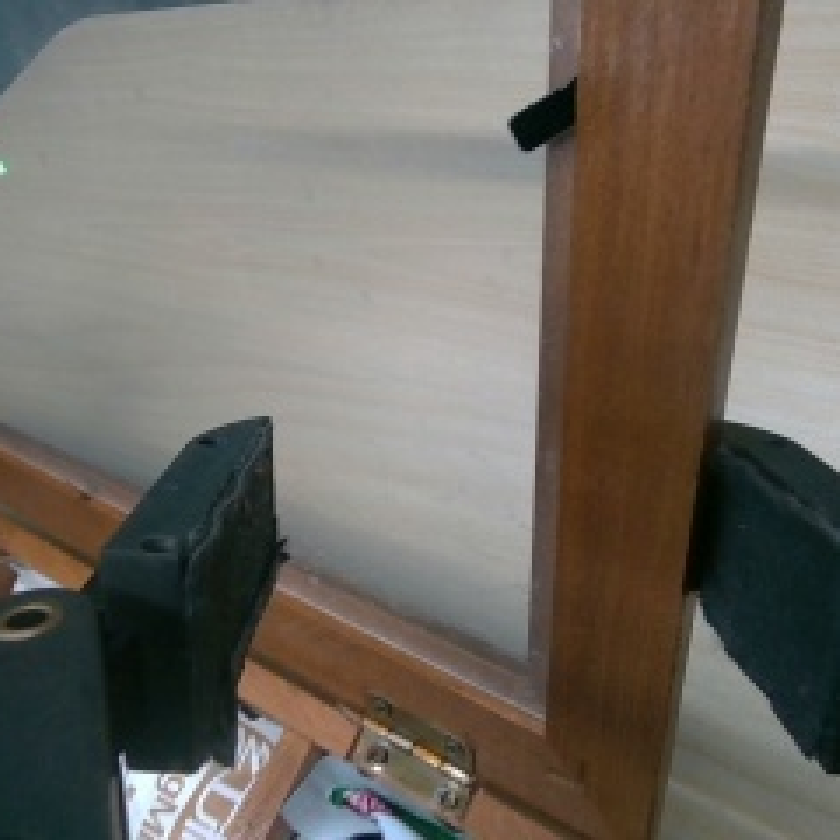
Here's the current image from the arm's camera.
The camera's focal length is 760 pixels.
**Let me know the depth of the lid hinge seen at <407, 754>.**
Roughly 0.140 meters.

**Teleop here, how wide is the lid hinge seen at <407, 754> so I can set the jaws?**
About 0.013 meters.

**Please tell me how long the lid hinge seen at <407, 754> is.**
around 0.023 meters

